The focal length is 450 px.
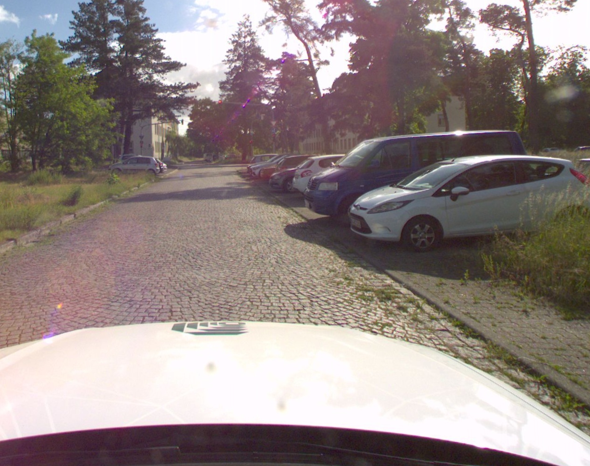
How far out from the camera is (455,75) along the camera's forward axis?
7273 centimetres

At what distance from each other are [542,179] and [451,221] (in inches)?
66.7

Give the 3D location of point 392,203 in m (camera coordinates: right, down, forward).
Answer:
(1.51, -0.52, 7.91)

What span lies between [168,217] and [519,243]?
283 inches

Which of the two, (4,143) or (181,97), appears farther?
(181,97)

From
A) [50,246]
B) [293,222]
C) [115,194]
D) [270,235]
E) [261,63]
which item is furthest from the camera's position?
[261,63]

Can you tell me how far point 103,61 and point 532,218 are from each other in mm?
45457

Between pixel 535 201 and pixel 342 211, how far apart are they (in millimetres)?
3420

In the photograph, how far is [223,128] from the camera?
243ft

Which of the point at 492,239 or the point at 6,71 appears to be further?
the point at 6,71

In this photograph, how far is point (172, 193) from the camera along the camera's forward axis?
1757cm

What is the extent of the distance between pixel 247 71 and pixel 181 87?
82.6 ft

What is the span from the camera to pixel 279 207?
13.7 meters

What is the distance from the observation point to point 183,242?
7.83 metres

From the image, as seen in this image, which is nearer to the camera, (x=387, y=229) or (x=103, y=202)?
(x=387, y=229)

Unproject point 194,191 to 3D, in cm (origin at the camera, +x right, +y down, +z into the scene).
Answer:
(-420, -165, 1834)

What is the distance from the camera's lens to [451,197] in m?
7.95

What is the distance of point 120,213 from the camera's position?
38.4 ft

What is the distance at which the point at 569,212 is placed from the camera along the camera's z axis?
7033mm

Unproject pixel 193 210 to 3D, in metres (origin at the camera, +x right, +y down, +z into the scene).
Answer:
(-2.76, -0.56, 12.00)

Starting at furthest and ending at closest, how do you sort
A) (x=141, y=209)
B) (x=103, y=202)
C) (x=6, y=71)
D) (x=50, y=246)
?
(x=6, y=71)
(x=103, y=202)
(x=141, y=209)
(x=50, y=246)

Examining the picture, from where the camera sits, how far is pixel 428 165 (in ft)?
30.1

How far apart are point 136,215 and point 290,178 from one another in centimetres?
833
